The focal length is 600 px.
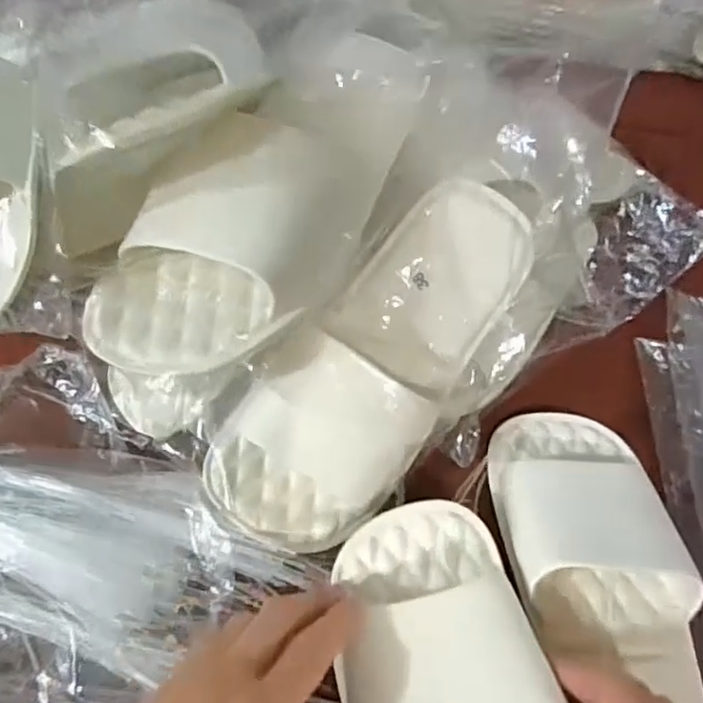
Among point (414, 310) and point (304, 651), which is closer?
point (304, 651)

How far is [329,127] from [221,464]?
0.663 feet

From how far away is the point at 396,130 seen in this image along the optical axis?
36.3 cm

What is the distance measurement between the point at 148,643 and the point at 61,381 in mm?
177

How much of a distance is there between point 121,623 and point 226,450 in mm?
101

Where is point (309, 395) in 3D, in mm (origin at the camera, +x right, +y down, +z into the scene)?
(-23, 24, 329)

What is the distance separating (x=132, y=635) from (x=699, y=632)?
30.3 cm

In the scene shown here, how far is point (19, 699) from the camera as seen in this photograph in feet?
0.976

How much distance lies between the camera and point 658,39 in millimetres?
692

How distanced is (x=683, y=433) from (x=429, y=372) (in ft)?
0.584

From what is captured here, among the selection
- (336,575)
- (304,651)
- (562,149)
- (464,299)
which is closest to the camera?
(304,651)

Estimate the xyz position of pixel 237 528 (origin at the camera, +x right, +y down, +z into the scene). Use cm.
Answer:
(-6.3, 9.8, 33.4)

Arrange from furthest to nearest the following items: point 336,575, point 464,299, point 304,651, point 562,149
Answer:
point 562,149 > point 464,299 > point 336,575 > point 304,651

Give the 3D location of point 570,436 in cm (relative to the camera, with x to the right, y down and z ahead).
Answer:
(14.3, 5.5, 39.4)

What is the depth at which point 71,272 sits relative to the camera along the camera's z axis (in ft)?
1.066

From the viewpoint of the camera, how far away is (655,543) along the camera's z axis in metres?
0.338

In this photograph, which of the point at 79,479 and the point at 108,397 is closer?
the point at 79,479

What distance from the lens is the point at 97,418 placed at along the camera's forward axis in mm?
386

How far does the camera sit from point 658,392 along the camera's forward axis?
0.412 m

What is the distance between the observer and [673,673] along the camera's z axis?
1.042ft

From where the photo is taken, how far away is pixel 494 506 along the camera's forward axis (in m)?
0.371

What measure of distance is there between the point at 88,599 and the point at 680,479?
0.352 metres
